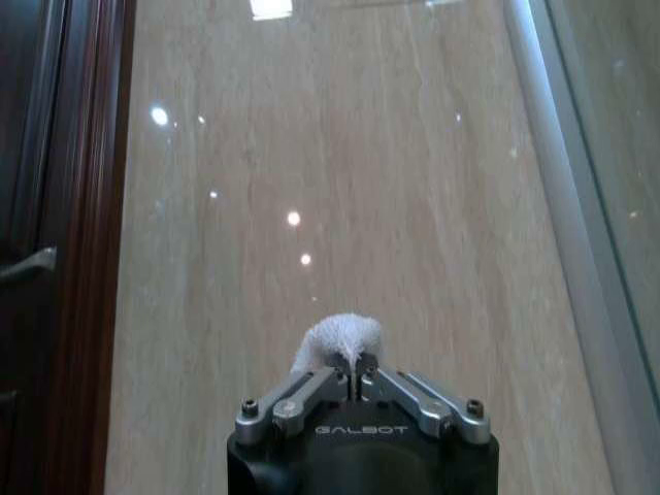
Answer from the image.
Input: What is the depth value of the spot at pixel (326, 131), in cm?
Output: Close to 42.3 centimetres.
Input: The spot at pixel (327, 55) vs the spot at pixel (34, 66): is the first one farther from the camera? Yes or no?
Output: No.
Input: Need to know how much deeper the spot at pixel (428, 169) is than the spot at pixel (99, 410). Report lengths in cm.
Output: It's 8.0 centimetres farther away.
Input: In the actual world, the spot at pixel (34, 66) is how far from the spot at pixel (322, 25), in cm?
Output: Just about 49.3 centimetres.
Input: How far off is the spot at pixel (318, 131) from whoever took this picture, in cm?
Output: Somewhere near 42.3 centimetres.
Input: Tell me the distance from the viewpoint to the spot at pixel (322, 25). Report lengths in cm.
Output: That's 46.2 centimetres.
Input: What's the length of the vector from the spot at pixel (428, 169) to the spot at pixel (327, 55), in cm?
Output: It comes to 17.9 centimetres.
Input: distance from the spot at pixel (318, 131) to the spot at pixel (326, 131), in cm?
Output: About 1.0 centimetres, straight-line.
